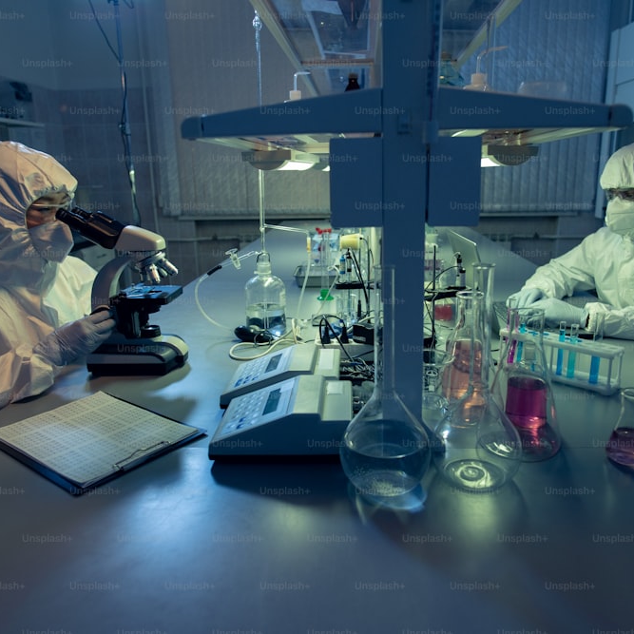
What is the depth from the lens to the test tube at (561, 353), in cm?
130.5
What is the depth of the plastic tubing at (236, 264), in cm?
199.2
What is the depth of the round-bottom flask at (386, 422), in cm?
86.6
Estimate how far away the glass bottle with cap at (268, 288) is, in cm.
178.9
